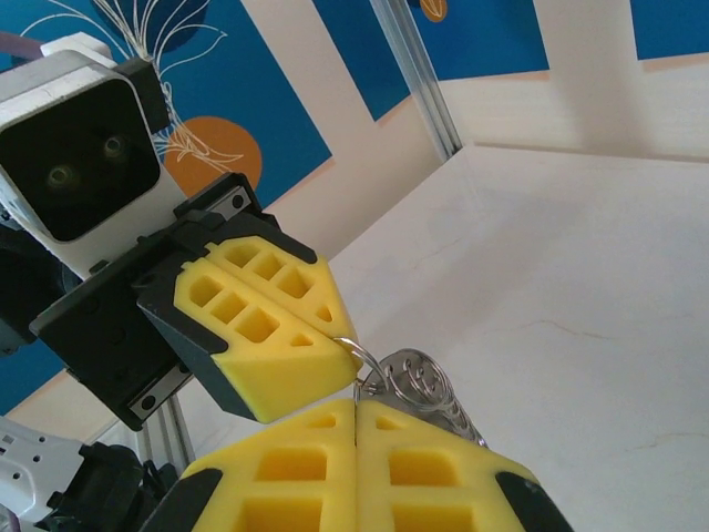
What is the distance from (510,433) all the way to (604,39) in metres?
0.489

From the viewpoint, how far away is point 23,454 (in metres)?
0.387

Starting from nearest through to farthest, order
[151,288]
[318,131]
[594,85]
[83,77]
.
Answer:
[83,77] < [151,288] < [594,85] < [318,131]

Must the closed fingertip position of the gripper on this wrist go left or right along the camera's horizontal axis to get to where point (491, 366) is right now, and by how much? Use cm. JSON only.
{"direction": "right", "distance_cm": 14.6}

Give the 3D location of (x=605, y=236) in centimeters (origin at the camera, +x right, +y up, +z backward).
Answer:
(30.1, 3.5, -51.4)

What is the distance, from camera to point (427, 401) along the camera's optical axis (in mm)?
124

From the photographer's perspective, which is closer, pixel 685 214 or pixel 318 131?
pixel 685 214

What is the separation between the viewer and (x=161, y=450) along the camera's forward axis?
0.619m

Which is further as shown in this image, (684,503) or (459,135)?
(459,135)

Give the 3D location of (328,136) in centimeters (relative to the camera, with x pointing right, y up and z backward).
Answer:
(-4.3, 23.5, -79.3)

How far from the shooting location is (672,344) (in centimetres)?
38.4

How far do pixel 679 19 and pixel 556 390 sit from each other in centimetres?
41.8

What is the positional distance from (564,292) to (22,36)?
29.05 inches

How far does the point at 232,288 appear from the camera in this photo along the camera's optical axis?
0.141m

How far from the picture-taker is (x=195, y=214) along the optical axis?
169 millimetres

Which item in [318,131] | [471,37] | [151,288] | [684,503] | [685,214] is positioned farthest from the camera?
[318,131]

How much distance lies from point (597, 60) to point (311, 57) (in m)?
0.436

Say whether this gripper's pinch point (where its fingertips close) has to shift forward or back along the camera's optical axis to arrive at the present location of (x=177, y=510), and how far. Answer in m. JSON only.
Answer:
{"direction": "back", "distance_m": 0.039}

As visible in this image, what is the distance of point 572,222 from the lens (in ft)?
1.839

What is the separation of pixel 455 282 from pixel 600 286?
6.90 inches

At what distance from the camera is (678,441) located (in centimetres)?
32.8

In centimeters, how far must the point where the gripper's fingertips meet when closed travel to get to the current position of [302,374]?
3.9

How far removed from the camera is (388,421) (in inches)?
3.20

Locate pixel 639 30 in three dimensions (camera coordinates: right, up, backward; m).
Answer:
(0.334, 0.273, -0.500)

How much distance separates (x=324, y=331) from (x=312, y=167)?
2.283 ft

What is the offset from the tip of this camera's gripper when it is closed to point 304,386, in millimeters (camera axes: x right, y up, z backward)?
(-16, -3, -38)

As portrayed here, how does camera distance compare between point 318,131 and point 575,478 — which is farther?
point 318,131
